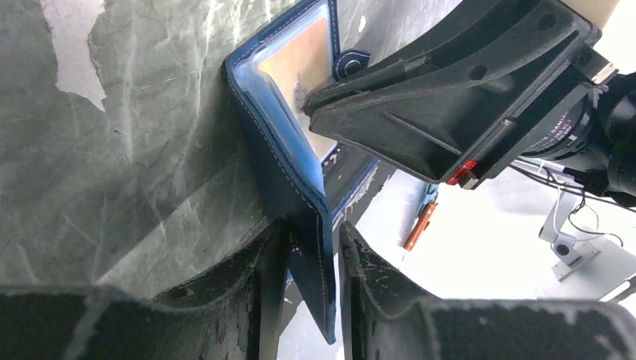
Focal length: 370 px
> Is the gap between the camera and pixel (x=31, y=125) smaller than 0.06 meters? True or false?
False
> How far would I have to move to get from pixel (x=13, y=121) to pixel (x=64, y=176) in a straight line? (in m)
0.020
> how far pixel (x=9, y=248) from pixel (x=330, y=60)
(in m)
0.164
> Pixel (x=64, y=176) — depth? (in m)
0.105
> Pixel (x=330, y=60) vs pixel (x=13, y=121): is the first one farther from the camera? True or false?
True
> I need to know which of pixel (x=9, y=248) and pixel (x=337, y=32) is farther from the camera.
pixel (x=337, y=32)
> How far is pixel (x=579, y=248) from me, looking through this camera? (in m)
0.758
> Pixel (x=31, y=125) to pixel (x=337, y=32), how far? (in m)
0.151
